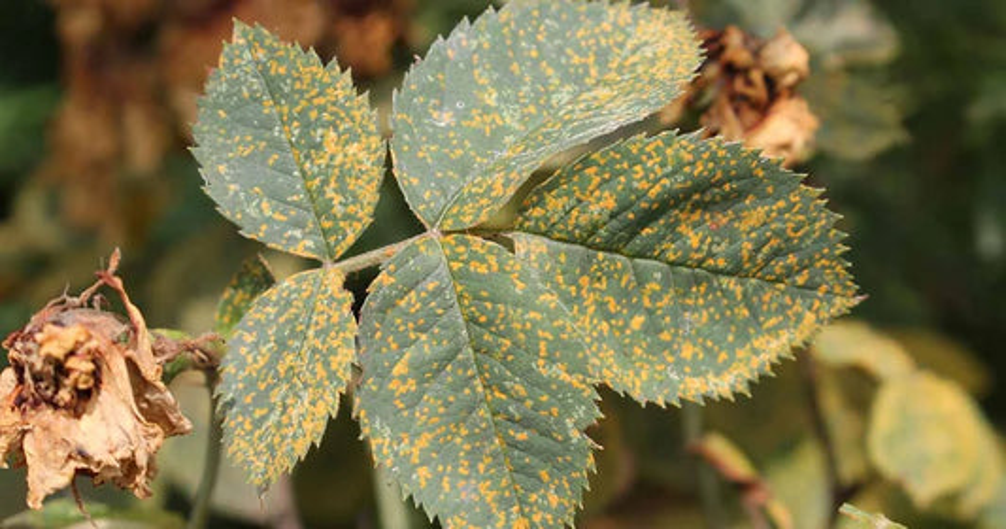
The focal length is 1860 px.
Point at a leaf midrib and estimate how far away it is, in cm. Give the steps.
Pixel: (682, 265)
Edges: (512, 231), (852, 299)
Span in the image = sqrt((852 - 512)^2 + (299 - 231)^2) = 347 px
Physical span: about 4.3 cm
Distance = focal length * physical span / span in the image = 1860 * 4.3 / 347 = 23.0 cm
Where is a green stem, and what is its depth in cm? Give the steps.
Pixel: (372, 255)
Edges: (331, 267), (427, 235)
Span in the image = sqrt((427 - 331)^2 + (267 - 235)^2) = 101 px
Physical span: about 1.2 cm
Distance = focal length * physical span / span in the image = 1860 * 1.2 / 101 = 22.1 cm
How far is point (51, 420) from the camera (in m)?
0.206
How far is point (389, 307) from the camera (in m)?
0.220
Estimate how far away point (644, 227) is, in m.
0.227
